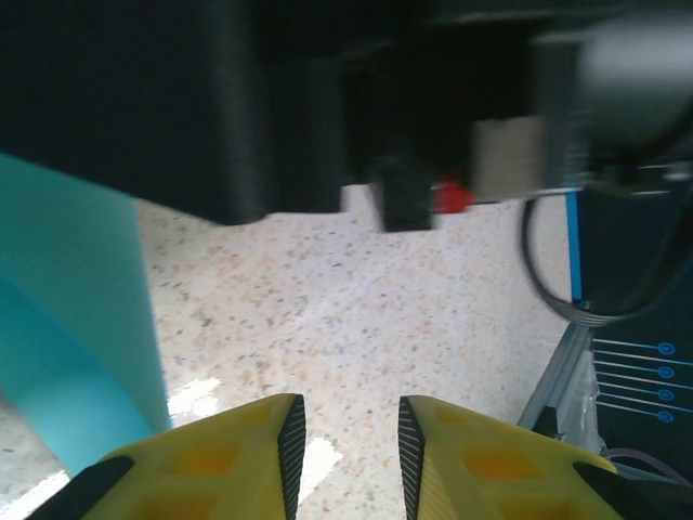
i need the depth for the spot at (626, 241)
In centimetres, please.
53.5 cm.
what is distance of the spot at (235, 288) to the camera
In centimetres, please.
14.5 cm.
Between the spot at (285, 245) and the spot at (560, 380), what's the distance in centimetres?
44.5 cm.
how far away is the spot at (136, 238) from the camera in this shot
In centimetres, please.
11.8 cm.
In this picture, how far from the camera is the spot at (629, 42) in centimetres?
6.3 cm.
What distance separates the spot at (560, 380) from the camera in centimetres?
48.3 cm.
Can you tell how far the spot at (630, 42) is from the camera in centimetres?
6.3 cm.
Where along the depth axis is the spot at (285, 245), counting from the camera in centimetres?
16.1 cm.
